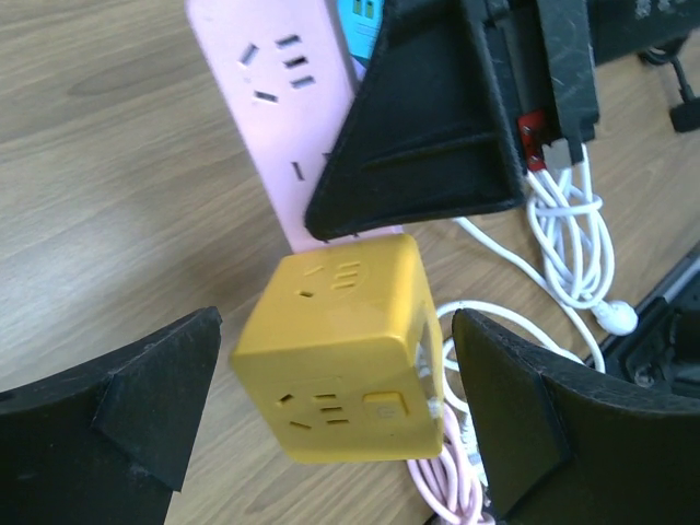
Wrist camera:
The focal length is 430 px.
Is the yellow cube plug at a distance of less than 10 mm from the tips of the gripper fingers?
No.

